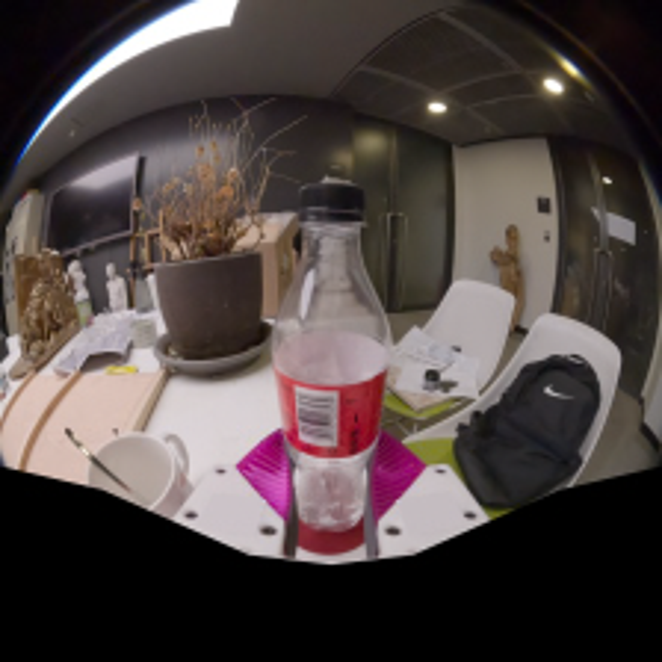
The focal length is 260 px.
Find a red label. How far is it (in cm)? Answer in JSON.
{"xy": [320, 421], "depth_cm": 10.0}
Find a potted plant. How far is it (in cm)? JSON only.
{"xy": [208, 285], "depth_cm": 37.9}
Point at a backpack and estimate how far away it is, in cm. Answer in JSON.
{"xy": [512, 453], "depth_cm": 43.2}
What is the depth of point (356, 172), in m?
2.637
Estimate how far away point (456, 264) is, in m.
3.580
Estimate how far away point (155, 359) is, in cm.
46.5
